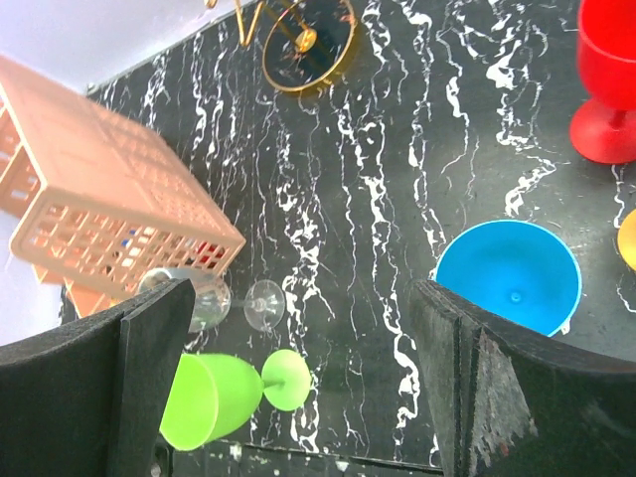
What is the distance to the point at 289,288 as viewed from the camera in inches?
20.49

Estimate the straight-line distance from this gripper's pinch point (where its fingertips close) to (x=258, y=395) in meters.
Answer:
0.288

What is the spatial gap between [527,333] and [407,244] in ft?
1.193

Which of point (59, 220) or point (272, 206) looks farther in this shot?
point (272, 206)

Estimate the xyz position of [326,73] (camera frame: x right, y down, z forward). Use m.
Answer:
(0.010, -0.232, 0.533)

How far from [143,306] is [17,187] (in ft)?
1.346

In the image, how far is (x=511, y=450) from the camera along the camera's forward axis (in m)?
0.076

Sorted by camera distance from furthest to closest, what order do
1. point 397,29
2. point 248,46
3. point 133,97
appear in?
1. point 133,97
2. point 248,46
3. point 397,29

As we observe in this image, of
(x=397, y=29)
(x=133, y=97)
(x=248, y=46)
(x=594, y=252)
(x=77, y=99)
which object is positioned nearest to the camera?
(x=594, y=252)

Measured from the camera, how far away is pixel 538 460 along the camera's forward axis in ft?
0.231

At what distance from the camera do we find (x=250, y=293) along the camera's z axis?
1.803 ft

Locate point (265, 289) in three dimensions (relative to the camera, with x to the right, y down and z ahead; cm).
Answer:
(-7.3, 6.5, 53.7)

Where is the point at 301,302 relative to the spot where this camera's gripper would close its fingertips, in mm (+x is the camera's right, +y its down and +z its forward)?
(-14, 61, 357)

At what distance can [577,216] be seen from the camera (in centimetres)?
37.0

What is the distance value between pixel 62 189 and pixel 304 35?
388 millimetres

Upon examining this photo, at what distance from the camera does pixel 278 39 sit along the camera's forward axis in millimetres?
593

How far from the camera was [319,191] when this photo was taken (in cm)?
52.5

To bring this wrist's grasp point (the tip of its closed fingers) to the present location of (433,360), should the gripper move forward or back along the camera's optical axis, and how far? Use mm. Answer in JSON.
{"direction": "back", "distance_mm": 28}

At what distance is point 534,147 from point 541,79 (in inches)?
2.96

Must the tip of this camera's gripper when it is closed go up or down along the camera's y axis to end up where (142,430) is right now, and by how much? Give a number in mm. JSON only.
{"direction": "down", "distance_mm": 36}

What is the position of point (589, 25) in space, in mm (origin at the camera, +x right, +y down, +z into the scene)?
(181, -145, 258)

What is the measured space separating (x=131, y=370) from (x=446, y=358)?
85 mm

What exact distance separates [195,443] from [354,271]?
0.248 metres

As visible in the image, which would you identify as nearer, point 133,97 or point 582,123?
point 582,123

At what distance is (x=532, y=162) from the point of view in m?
0.399

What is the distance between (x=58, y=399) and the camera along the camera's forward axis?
0.236 ft

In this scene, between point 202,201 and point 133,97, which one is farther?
point 133,97
